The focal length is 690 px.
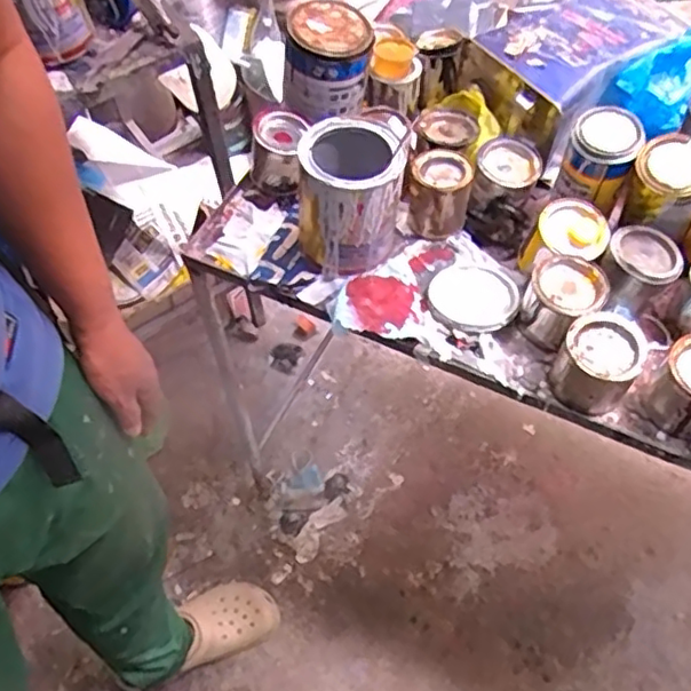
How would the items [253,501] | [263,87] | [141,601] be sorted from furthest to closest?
[263,87] > [253,501] > [141,601]

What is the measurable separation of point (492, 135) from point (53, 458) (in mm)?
585

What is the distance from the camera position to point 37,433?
548 millimetres

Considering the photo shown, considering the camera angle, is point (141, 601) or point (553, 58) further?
point (141, 601)

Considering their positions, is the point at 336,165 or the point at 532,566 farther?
the point at 532,566

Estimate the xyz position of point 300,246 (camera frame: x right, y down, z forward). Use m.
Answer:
(-0.051, -0.111, 0.774)

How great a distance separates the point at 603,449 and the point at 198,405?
809 mm

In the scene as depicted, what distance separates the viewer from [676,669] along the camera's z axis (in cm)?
112.9

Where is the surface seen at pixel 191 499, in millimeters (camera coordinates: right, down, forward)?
(-301, 301, 1348)

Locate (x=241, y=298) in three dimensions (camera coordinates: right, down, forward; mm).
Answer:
(-229, -105, 1523)

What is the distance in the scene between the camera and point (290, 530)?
1290mm

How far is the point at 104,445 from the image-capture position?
2.138 ft

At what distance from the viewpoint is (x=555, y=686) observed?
1.119m

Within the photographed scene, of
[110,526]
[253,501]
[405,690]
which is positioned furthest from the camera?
[253,501]

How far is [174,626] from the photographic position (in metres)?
1.115

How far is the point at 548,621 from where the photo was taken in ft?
3.896

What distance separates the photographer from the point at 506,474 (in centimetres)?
133.2

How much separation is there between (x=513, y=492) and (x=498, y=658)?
0.296 m

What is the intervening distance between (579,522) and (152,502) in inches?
32.50

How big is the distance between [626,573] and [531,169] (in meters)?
0.816

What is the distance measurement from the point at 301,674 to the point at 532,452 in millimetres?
588

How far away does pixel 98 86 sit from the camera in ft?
3.029

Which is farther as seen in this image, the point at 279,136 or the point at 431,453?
the point at 431,453
